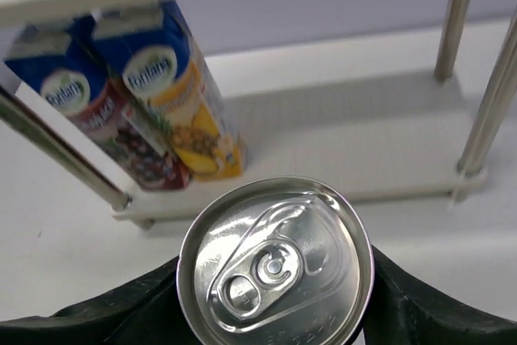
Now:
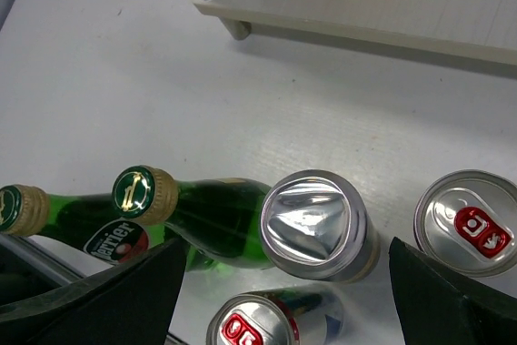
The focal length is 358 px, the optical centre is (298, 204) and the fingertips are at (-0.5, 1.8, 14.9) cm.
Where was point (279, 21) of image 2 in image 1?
[176, 213]
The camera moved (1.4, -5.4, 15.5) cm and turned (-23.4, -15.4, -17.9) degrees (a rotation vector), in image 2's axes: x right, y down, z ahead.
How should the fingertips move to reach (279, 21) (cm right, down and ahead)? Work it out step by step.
In image 1: (176, 213)
Lens distortion: small, but the parallax is too slight for a reliable depth
Depth ≈ 31.5 cm
Right of the camera = (x - centre x) · depth / focal length = (279 - 298) · 31.5 / 358 = -1.7 cm
Down from the camera = (y - centre y) · depth / focal length = (21 - 204) · 31.5 / 358 = -16.1 cm
From the fingertips = (right, down, depth) - fingertips = (-1.7, -16.1, 31.5) - (-0.5, 1.8, 14.9) = (-1.2, -17.9, 16.6) cm
Between the fingers? no
